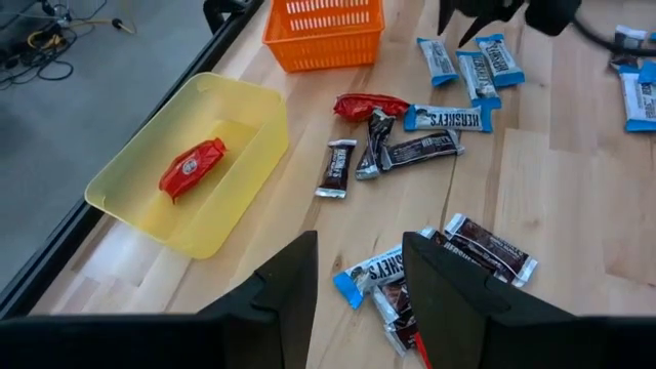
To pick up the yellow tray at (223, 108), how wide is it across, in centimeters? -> 13.8cm
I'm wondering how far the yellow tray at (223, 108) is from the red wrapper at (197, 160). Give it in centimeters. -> 8.1cm
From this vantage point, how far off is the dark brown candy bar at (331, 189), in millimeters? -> 341mm
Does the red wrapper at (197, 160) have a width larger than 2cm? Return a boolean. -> true
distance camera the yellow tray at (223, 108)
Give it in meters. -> 0.409m
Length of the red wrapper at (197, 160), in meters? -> 0.082m
